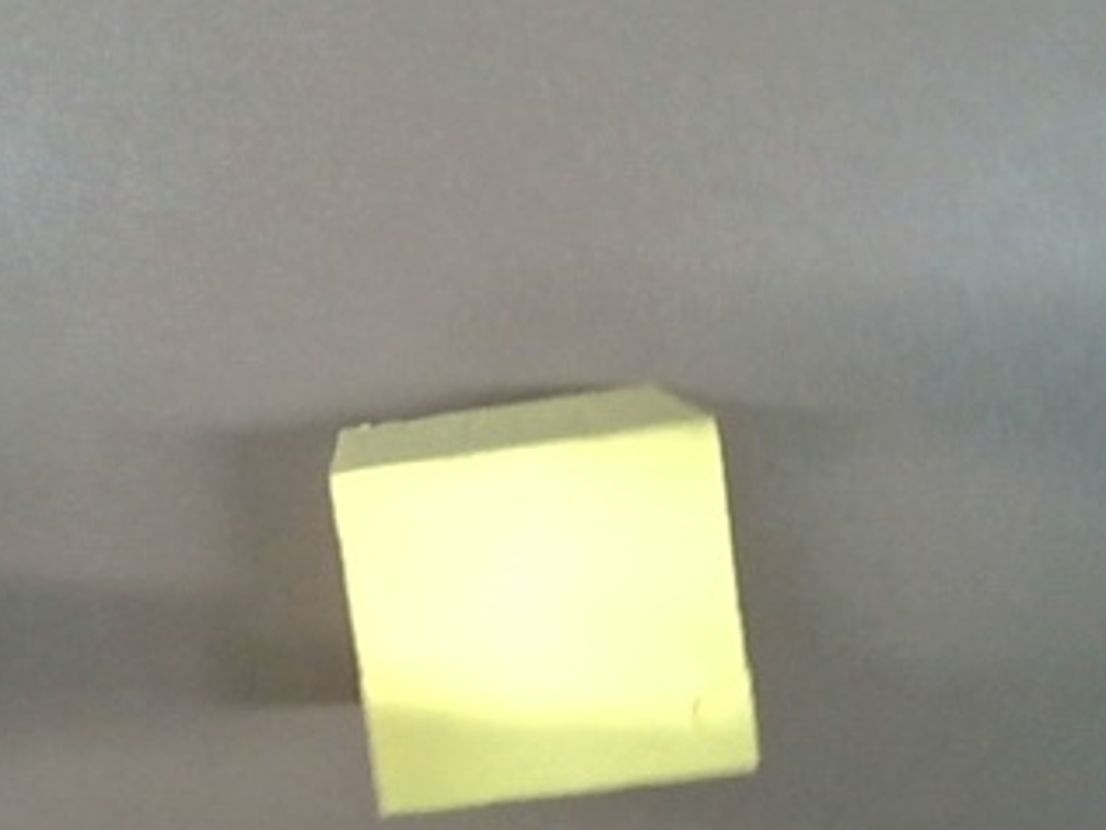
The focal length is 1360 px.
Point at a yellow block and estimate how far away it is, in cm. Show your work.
Pixel: (544, 604)
Edge pixels: (350, 626), (735, 575)
Apparent size = √((735 − 350)² + (626 − 575)²) = 388 px
True size ≈ 6.3 cm
Depth = focal length × true size / apparent size = 1360 × 6.3 / 388 = 22.1 cm
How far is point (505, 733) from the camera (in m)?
0.226
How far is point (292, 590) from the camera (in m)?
0.284
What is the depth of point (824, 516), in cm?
28.0
